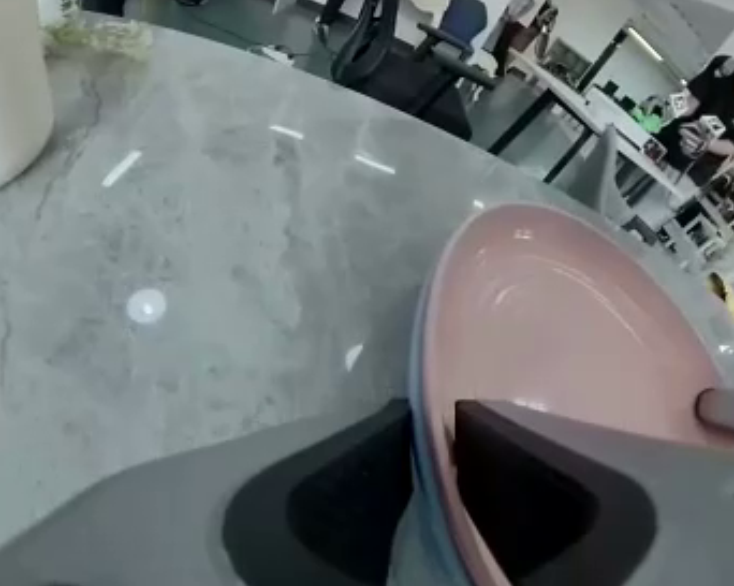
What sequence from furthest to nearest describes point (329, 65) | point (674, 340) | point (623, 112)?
point (329, 65)
point (623, 112)
point (674, 340)

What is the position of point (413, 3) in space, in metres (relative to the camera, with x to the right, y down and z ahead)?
(0.290, -2.455, 2.093)

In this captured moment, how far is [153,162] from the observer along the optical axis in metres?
0.16

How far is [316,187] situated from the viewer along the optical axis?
19.1 centimetres

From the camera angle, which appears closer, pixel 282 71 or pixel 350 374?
pixel 350 374

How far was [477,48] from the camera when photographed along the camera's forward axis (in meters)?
2.43

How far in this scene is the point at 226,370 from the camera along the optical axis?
4.93 inches

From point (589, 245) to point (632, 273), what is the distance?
4.3cm

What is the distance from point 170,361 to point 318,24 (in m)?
3.15

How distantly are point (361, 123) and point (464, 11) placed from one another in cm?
311.7

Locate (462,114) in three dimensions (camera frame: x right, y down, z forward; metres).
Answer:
(0.369, -0.719, 1.139)

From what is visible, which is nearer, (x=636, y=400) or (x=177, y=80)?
(x=636, y=400)

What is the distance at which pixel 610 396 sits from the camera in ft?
0.52

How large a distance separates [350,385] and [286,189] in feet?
0.37

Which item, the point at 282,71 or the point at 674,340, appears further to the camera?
the point at 282,71

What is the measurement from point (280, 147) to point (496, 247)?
15.0cm

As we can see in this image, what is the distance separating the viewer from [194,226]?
0.15 meters

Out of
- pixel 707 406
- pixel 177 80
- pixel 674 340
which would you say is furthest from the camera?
pixel 177 80

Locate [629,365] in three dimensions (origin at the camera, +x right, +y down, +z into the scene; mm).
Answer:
(167, 54, 169)

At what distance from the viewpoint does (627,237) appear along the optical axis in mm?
348

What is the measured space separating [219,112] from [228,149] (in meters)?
0.04

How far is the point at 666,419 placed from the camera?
0.15 m

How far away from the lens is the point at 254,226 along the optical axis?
0.532 feet
